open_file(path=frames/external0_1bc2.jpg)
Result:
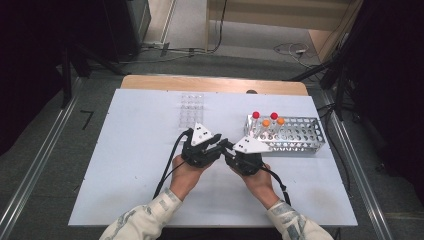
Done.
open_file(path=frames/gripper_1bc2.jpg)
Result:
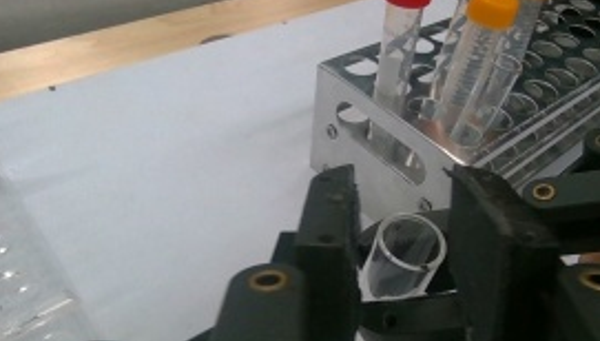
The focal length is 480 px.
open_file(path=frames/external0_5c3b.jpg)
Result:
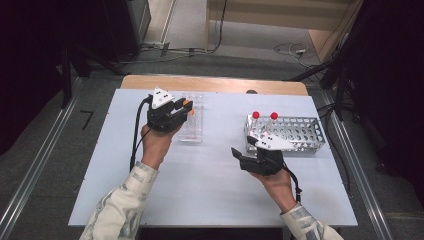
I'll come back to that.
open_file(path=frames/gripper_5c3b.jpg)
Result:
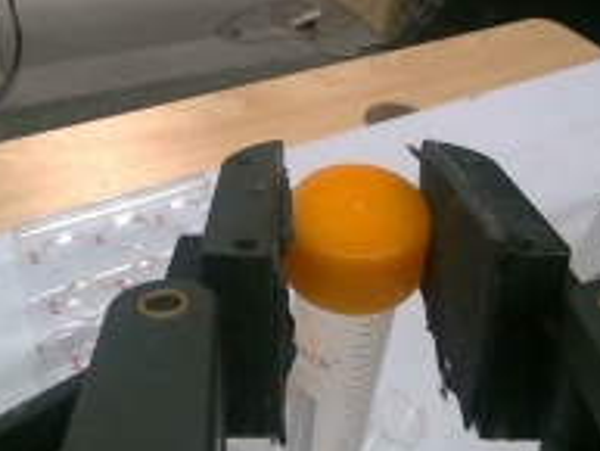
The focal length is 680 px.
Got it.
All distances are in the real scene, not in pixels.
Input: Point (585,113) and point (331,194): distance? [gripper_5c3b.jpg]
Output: approx 44.1 centimetres
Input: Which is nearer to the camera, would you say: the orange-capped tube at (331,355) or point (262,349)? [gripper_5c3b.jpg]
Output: Point (262,349).
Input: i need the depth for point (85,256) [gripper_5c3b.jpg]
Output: Point (85,256) sits about 24.3 centimetres away.
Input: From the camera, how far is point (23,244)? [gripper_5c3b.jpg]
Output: Somewhere near 24.3 centimetres.
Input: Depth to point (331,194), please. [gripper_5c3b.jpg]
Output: I'd estimate 10.1 centimetres.
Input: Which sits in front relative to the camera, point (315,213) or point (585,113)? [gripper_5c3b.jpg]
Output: Point (315,213) is in front.
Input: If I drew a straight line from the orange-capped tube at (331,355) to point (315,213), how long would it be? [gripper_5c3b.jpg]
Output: I'd say 2.3 centimetres.
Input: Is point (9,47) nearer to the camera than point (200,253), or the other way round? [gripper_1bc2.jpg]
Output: point (200,253)
